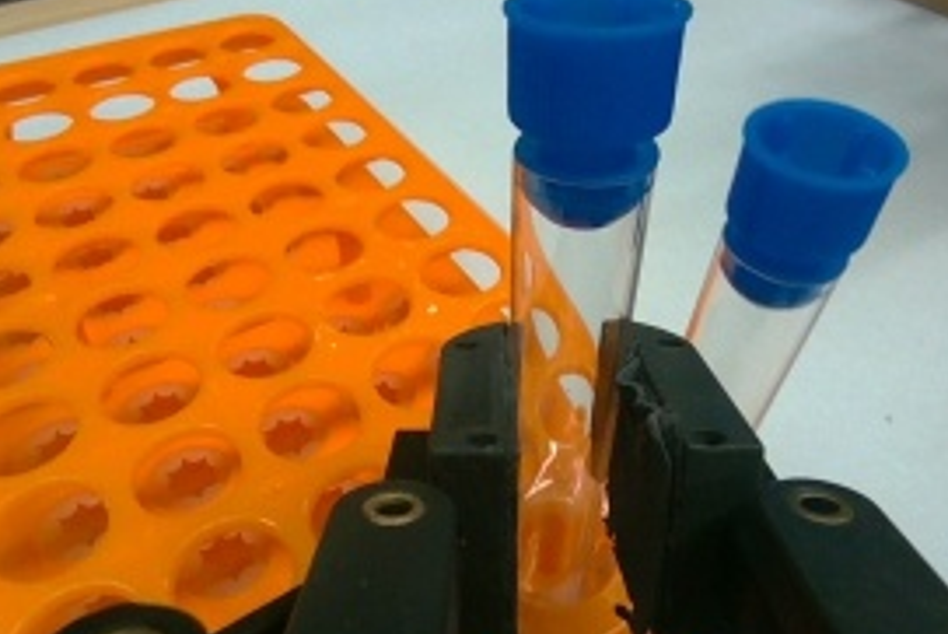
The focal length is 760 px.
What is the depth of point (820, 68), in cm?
34.7
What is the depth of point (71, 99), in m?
0.218
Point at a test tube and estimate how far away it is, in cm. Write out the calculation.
Pixel: (820, 162)
Edges: (707, 360), (847, 105)
Size in the image = √((847 - 707)² + (360 - 105)²) = 291 px
Real size ≈ 3.2 cm
Depth = focal length × real size / size in the image = 760 × 3.2 / 291 = 8.4 cm
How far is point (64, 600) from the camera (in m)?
0.113
